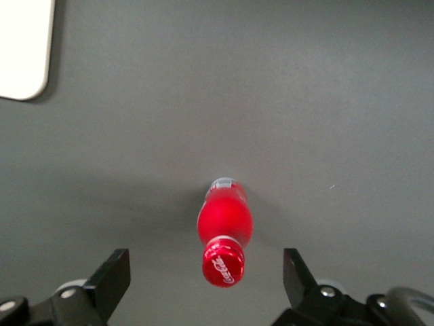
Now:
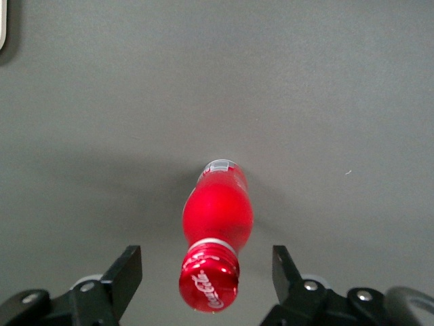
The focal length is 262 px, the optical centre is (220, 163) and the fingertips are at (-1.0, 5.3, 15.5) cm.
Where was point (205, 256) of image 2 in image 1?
[220, 246]
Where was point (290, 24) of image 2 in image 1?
[279, 66]
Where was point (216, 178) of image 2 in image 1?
[222, 193]
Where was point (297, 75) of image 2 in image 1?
[286, 107]
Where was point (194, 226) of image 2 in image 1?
[208, 229]
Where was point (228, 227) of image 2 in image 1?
[234, 229]
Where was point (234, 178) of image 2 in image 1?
[237, 192]
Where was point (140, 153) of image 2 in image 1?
[154, 174]
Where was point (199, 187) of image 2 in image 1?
[208, 200]
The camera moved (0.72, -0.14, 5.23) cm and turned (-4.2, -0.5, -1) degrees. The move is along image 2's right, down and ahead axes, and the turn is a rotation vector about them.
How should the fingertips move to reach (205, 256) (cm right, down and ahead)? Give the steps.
Match in image 1: (220, 246)
Lens distortion: small
Corrected for the turn = (220, 246) rotated by (4.2, 0.5, 1) degrees = (221, 225)
Shift in y = 225 - 256 = -31 px
Pixels from centre = 225 - 163 = 62 px
Depth = (focal length * move down - pixels from centre * move ahead) / shift = (262 * (-0.14) - 62 * 5.23) / (-31) = (-36.68 - 324.26) / (-31) = -360.94 / (-31) = 11.6 cm
Right of the camera = (x - centre x) * depth / focal length = (205 - 220) * 11.6 / 262 = -0.7 cm
Down from the camera = (y - centre y) * depth / focal length = (256 - 163) * 11.6 / 262 = 4.1 cm
From the fingertips = (right, down, depth) - fingertips = (-0.7, 4.1, 11.6) - (-1.0, 5.3, 15.5) = (0.3, -1.2, -3.9) cm
Is that point where the fingertips would close? maybe
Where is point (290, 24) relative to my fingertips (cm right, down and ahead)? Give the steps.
Match in image 1: (279, 66)
Lens distortion: small, but the shift is too small to rely on once the turn is undone
Estimated depth ≈ 26.6 cm
Right of the camera ≈ 7.2 cm
Down from the camera ≈ -14.3 cm
From the fingertips = (right, down, depth) - fingertips = (7.2, -14.3, 26.6) - (-1.0, 5.3, 15.5) = (8.2, -19.6, 11.1) cm
Is that point where the fingertips would close? no
